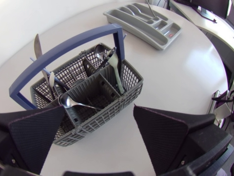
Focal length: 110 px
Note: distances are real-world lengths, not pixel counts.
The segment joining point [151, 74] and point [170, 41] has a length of 0.20 m.
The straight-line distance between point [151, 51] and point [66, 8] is 0.59 m.
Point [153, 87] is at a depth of 0.37 m.
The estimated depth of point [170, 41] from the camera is 0.43 m.
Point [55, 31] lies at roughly 0.51 m from the camera.
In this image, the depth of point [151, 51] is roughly 0.44 m.
